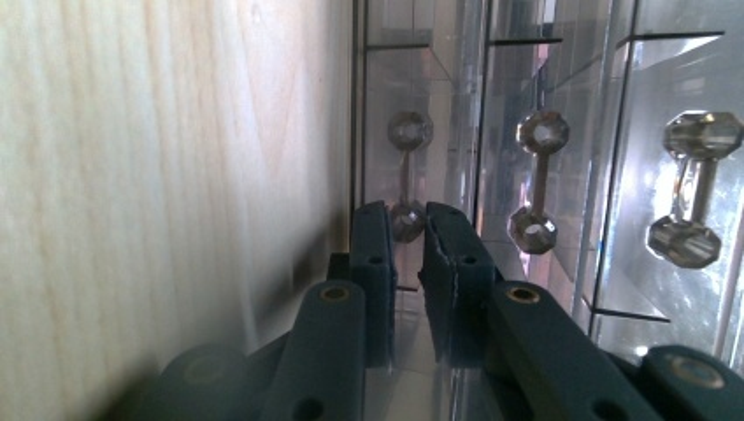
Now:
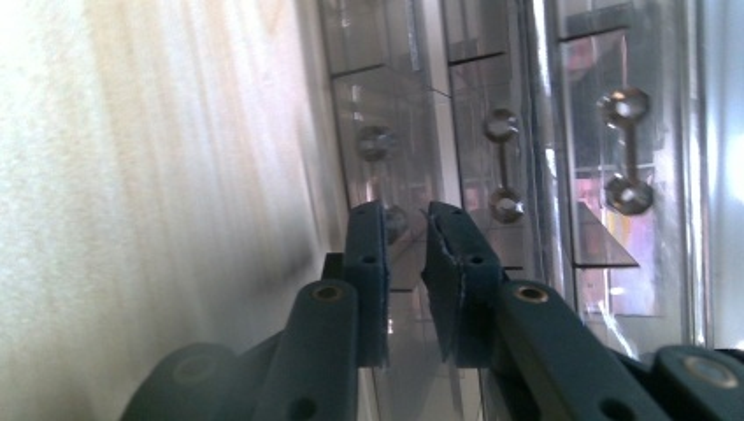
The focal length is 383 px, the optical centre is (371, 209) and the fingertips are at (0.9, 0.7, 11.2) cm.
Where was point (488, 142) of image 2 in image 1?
[527, 150]
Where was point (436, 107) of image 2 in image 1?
[475, 96]
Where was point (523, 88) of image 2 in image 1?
[582, 91]
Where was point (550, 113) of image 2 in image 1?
[605, 126]
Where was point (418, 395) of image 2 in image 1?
out of view
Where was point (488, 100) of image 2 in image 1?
[537, 99]
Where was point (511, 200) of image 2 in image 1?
[544, 226]
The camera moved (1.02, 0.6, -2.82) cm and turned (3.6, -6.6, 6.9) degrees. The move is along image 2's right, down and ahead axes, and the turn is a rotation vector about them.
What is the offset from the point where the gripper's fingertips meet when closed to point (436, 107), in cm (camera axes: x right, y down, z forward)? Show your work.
Same point in image 1: (475, 96)
Lens distortion: small
Without the rotation = (475, 96) rotated by (-3.6, 6.6, -6.9) degrees = (508, 104)
Parallax in x = 508 - 436 = 72 px
Pixels from centre = 508 - 371 = 137 px
Depth = (focal length * move right - pixels from centre * move ahead) / parallax = (383 * 1.02 - 137 * (-2.82)) / 72 = (390.66 - (-386.34)) / 72 = 777 / 72 = 10.8 cm
Right of the camera = (x - centre x) * depth / focal length = (436 - 371) * 10.8 / 383 = 1.8 cm
Down from the camera = (y - centre y) * depth / focal length = (107 - 209) * 10.8 / 383 = -2.9 cm
From the fingertips = (right, down, depth) - fingertips = (1.8, -2.9, 10.8) - (0.9, 0.7, 11.2) = (0.9, -3.6, -0.4) cm
Is that point where the fingertips would close? no
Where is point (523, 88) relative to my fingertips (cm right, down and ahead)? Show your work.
Same point in image 1: (582, 91)
Lens distortion: small
Without the rotation = (582, 91) rotated by (-3.6, 6.6, -6.9) degrees = (623, 81)
Parallax in x = 623 - 523 = 100 px
Pixels from centre = 623 - 371 = 252 px
Depth = (focal length * move right - pixels from centre * move ahead) / parallax = (383 * 1.02 - 252 * (-2.82)) / 100 = (390.66 - (-710.64)) / 100 = 1101.3 / 100 = 11.0 cm
Right of the camera = (x - centre x) * depth / focal length = (523 - 371) * 11.0 / 383 = 4.4 cm
Down from the camera = (y - centre y) * depth / focal length = (88 - 209) * 11.0 / 383 = -3.5 cm
From the fingertips = (right, down, depth) - fingertips = (4.4, -3.5, 11.0) - (0.9, 0.7, 11.2) = (3.5, -4.2, -0.2) cm
Is that point where the fingertips would close? no
